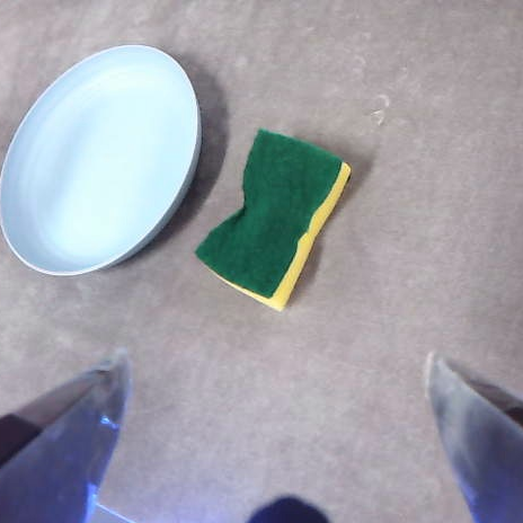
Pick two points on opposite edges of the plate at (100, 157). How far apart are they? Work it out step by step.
Physical size ≈ 20.2 cm
Edges: (30, 267), (170, 57)
Size in pixels = √((170 - 30)² + (267 - 57)²) = 252 px
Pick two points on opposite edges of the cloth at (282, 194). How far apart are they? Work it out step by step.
Physical size ≈ 10.2 cm
Edges: (235, 287), (309, 142)
Size in pixels = √((309 - 235)² + (287 - 142)²) = 163 px
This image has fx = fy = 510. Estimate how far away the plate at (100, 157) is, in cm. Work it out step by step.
Depth = focal length × physical size / size in pixels = 510 × 20.2 / 252 = 40.9 cm
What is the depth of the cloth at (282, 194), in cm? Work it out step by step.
Depth = focal length × physical size / size in pixels = 510 × 10.2 / 163 = 31.9 cm
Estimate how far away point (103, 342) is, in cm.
38.5
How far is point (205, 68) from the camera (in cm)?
42.3
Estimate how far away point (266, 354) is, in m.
0.329
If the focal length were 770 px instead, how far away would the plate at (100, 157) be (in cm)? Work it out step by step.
Depth = focal length × physical size / size in pixels = 770 × 20.2 / 252 = 61.7 cm
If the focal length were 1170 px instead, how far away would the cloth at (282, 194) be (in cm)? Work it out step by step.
Depth = focal length × physical size / size in pixels = 1170 × 10.2 / 163 = 73.2 cm
